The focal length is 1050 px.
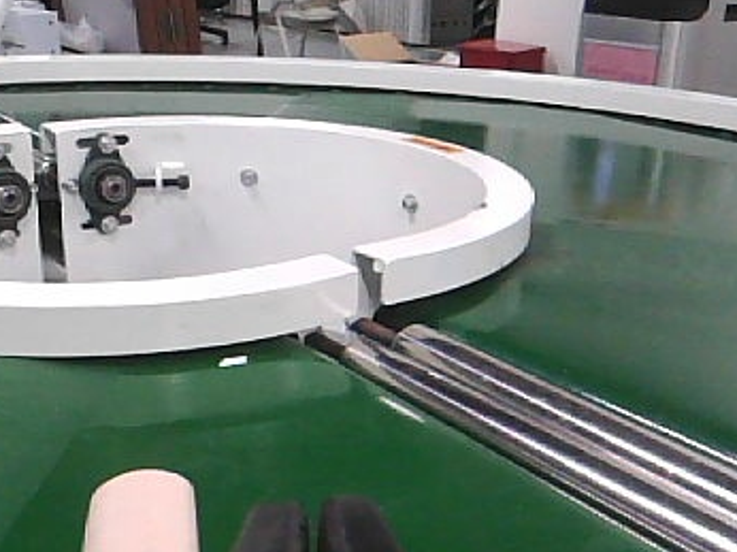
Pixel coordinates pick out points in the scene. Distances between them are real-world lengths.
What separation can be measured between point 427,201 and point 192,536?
28.43 inches

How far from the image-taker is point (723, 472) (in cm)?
52.8

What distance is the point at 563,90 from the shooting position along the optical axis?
1.572 metres

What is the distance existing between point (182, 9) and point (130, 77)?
49.1 cm

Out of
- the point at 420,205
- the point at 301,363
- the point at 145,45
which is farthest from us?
the point at 145,45

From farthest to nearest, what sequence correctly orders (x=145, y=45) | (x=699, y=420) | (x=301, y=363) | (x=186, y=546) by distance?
(x=145, y=45) > (x=301, y=363) > (x=699, y=420) > (x=186, y=546)

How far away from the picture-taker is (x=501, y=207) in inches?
32.82

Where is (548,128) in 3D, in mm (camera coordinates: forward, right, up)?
(1409, 235, 193)

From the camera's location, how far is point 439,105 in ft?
5.151

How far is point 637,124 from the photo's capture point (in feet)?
4.710

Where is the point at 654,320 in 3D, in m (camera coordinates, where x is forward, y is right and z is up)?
(0.731, 0.195, -0.031)

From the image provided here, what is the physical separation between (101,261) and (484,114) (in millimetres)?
618

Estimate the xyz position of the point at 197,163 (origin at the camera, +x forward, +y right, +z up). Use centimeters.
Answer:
(115.2, -18.8, 12.4)

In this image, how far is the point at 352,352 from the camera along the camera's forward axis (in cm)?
64.8

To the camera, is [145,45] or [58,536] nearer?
[58,536]

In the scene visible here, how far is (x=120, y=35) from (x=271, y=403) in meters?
1.769

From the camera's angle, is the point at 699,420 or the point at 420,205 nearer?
the point at 699,420

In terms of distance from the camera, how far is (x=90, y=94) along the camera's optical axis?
1.552 m

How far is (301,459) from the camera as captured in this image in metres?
0.518

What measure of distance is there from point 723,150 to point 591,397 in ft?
2.534

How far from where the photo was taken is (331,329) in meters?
0.670

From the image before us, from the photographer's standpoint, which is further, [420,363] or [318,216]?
[318,216]

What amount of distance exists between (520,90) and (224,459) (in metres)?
1.176
